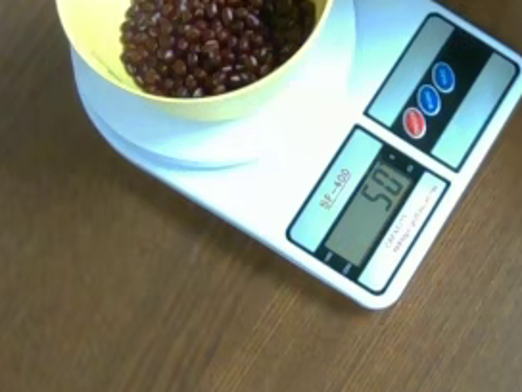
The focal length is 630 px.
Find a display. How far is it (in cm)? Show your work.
Pixel: (379, 198)
Endpoints: (342, 255), (396, 169)
Size in the image = sqrt((396 - 342)**2 + (255 - 169)**2) = 102 px
Physical size ~ 5.1 cm
Distance from the camera = focal length * physical size / size in the image = 630 * 5.1 / 102 = 31.5 cm
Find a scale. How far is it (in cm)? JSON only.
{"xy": [334, 173], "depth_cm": 30.5}
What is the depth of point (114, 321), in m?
0.318
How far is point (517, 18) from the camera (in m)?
0.342
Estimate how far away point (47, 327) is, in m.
0.319
